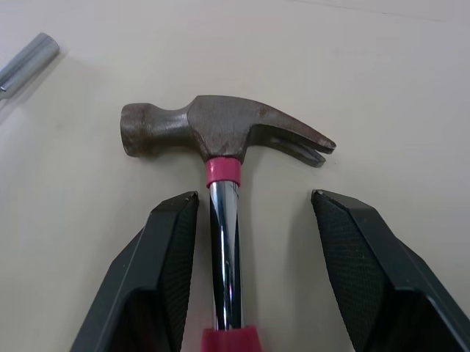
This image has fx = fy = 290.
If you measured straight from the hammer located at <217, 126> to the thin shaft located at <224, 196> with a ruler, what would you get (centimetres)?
They're about 2.5 cm apart.
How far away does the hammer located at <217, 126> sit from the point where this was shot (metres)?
Its depth is about 0.101 m.
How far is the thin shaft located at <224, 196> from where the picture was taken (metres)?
It's 0.093 m away.
